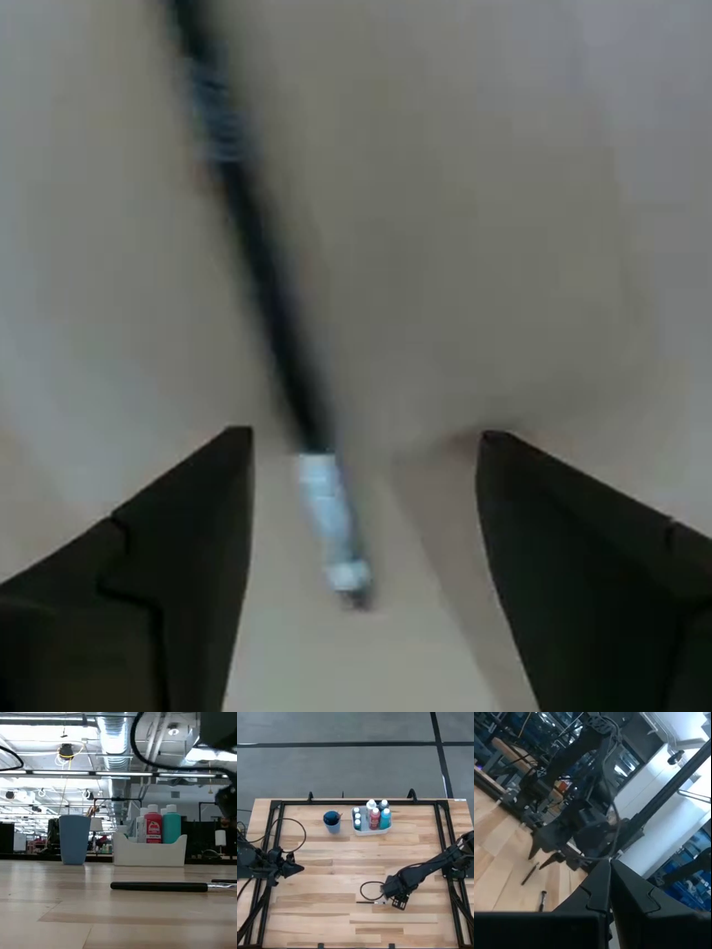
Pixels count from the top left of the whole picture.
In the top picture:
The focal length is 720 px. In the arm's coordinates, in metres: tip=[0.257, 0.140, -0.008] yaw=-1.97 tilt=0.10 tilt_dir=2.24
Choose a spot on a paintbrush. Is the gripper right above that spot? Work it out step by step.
Paintbrush: pixel (247, 222)
Spot straight below the gripper: (370, 441)
Error right in the picture ≈ -0.018 m
Error up in the picture ≈ 0.035 m
Picture right, in the arm's axes = (cos(yaw), sin(yaw)) = (cos(-1.97), sin(-1.97)) = (-0.389, -0.921)
Picture up, in the arm's axes = (-sin(yaw), cos(yaw)) = (0.921, -0.389)
Move = error right · picture right + error up · picture up = -0.018 · (-0.389, -0.921) + 0.035 · (0.921, -0.389) = (0.039, 0.003) m
Target = tip + move = (0.257, 0.140) + (0.039, 0.003) = (0.296, 0.143) m
Distance to move = √(0.039² + 0.003²) = 0.039 m
Lined up (within 0.02 m)? 0.039 ≥ 0.02, so no
